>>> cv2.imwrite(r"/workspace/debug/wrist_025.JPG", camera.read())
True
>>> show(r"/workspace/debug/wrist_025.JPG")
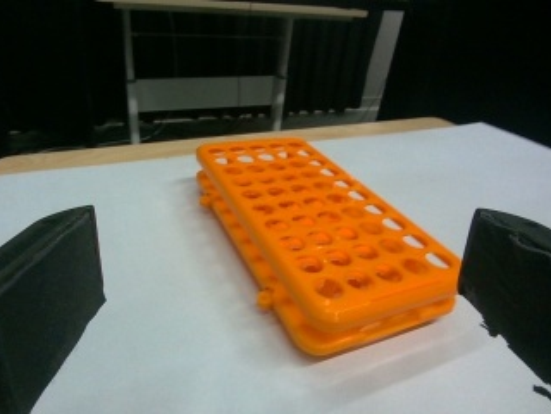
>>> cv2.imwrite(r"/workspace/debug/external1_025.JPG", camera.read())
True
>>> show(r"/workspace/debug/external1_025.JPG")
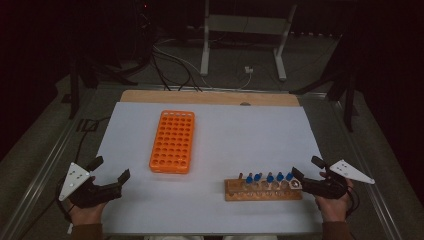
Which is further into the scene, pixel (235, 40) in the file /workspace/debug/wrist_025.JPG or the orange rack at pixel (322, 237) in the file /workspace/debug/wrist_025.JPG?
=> pixel (235, 40) in the file /workspace/debug/wrist_025.JPG
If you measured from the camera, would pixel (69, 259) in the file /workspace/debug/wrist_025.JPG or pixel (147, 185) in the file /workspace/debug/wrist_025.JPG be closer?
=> pixel (69, 259) in the file /workspace/debug/wrist_025.JPG
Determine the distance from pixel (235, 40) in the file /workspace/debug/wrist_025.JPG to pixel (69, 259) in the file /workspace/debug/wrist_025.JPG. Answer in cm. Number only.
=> 221.6
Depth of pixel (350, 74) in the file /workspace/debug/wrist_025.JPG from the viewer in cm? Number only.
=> 269.6
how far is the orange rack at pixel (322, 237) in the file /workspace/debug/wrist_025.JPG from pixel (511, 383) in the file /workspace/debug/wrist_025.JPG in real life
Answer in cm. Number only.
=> 14.7
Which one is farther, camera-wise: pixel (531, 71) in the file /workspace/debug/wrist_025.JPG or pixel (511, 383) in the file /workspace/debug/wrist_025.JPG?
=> pixel (531, 71) in the file /workspace/debug/wrist_025.JPG
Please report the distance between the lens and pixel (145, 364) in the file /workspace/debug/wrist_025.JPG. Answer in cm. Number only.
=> 21.6
